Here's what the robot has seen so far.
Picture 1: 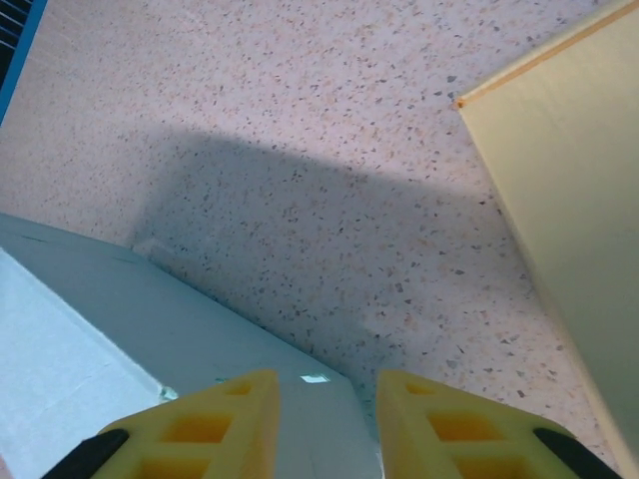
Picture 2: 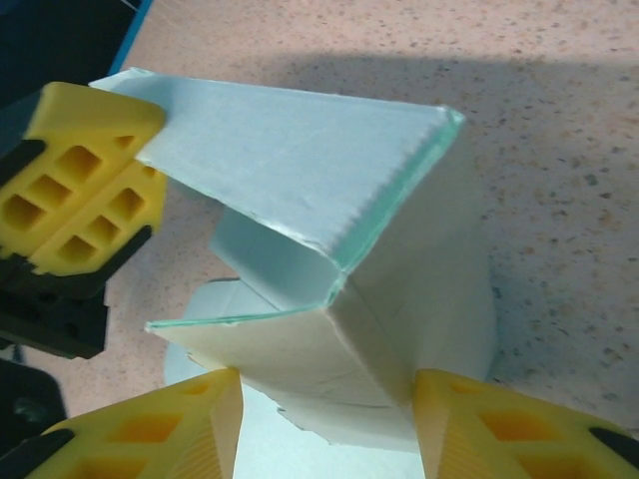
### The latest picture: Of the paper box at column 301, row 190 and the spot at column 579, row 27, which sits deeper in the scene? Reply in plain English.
I think the spot at column 579, row 27.

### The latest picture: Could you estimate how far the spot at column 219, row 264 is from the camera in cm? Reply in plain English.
Roughly 26.5 cm from the viewpoint.

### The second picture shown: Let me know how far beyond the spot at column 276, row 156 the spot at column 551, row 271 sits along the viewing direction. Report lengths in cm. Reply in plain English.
The spot at column 551, row 271 is farther by 4.9 cm.

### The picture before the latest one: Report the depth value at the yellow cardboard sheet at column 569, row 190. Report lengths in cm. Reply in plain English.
It's 11.8 cm away.

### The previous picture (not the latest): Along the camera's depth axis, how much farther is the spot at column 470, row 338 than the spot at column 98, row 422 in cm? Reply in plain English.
Roughly 6.7 cm farther from the camera.

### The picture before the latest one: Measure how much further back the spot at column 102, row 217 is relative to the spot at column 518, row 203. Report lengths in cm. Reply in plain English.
Depth difference is 21.4 cm.

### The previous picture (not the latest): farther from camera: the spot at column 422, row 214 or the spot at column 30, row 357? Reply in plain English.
The spot at column 422, row 214.

